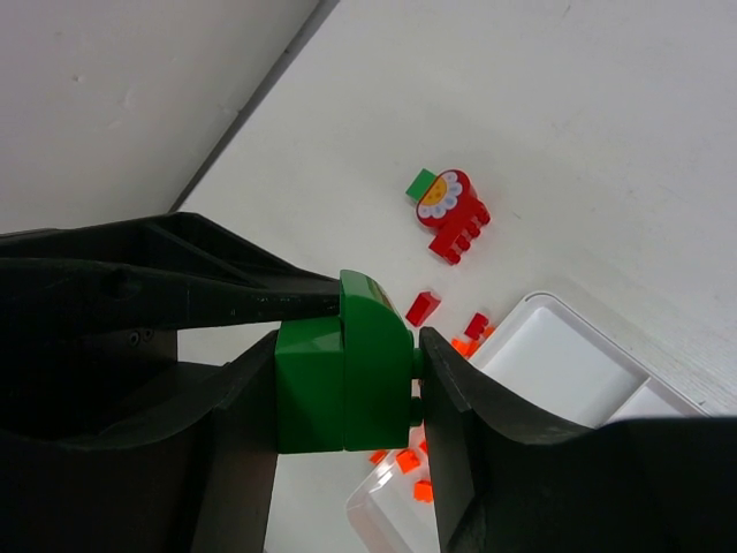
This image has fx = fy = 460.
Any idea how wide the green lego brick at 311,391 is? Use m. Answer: 0.018 m
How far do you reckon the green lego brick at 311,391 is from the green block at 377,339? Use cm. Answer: 2.3 cm
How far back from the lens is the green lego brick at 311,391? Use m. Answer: 0.124 m
